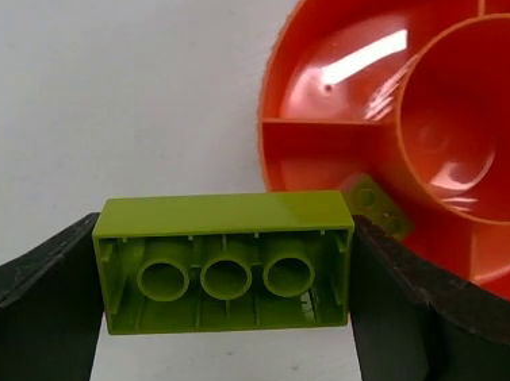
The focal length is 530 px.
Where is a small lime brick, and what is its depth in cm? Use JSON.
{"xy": [378, 204], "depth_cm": 22.6}
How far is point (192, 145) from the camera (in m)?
0.285
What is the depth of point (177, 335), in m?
0.285
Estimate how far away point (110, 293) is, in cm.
13.2
